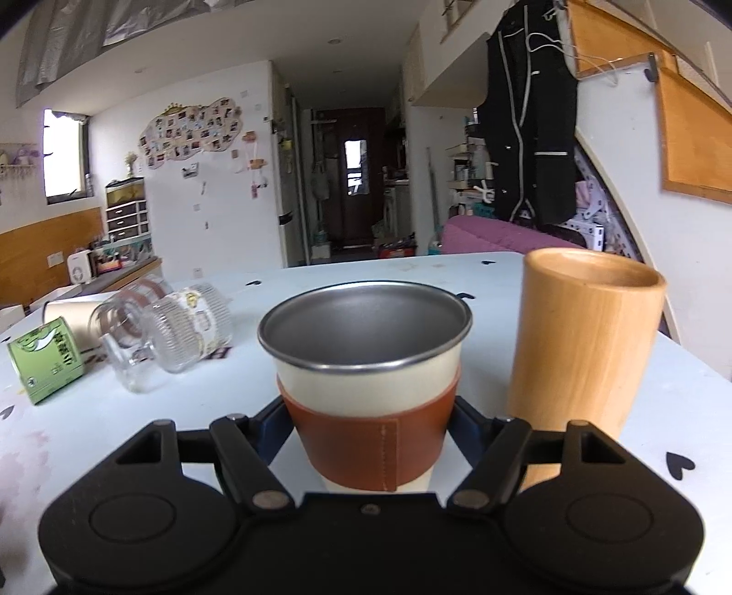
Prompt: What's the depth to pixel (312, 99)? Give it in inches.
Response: 127.9in

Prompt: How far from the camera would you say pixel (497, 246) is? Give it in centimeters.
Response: 81.0cm

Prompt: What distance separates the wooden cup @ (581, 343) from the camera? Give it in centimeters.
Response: 11.1cm

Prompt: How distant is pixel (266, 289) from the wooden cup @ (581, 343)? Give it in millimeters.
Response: 481mm

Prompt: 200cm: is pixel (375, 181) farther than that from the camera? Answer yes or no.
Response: Yes

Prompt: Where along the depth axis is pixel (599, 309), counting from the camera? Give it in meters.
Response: 0.103m

